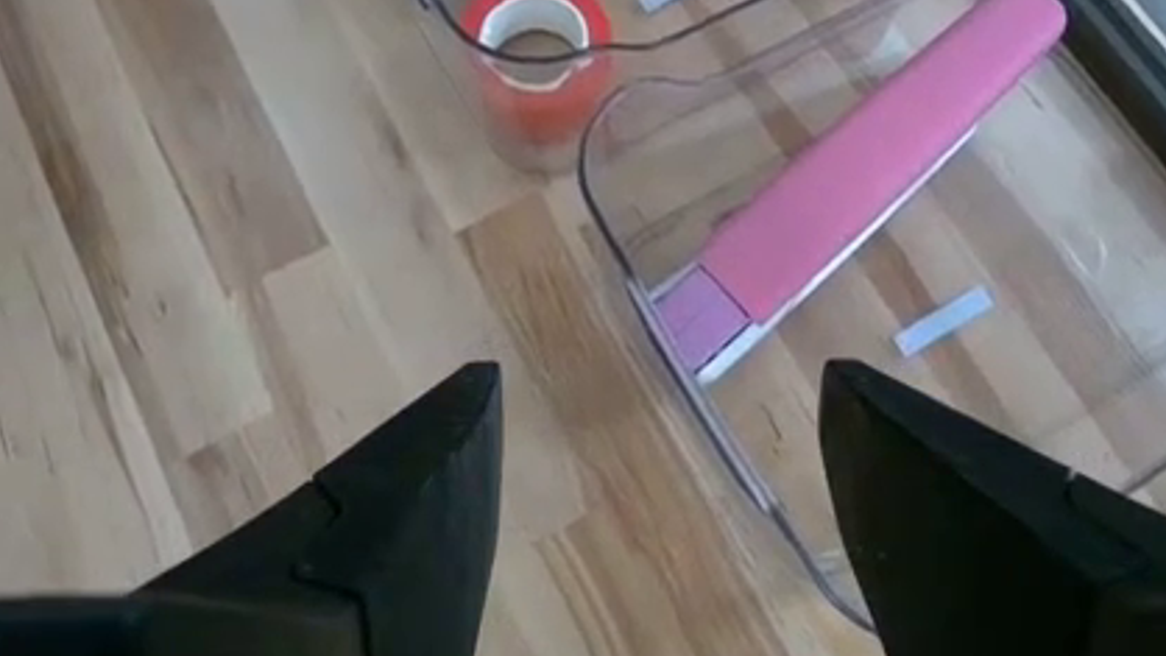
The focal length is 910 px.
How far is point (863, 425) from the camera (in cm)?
9.3
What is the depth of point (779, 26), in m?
0.40
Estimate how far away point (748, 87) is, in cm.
38.5
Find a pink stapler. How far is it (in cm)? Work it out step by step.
Position in the image: (804, 224)
Opposite edges: (826, 134), (896, 210)
Apparent size = √((896 − 826)² + (210 − 134)²) = 103 px
Real size ≈ 3.4 cm
Depth = focal length × real size ÷ apparent size = 910 × 3.4 ÷ 103 = 30.0 cm
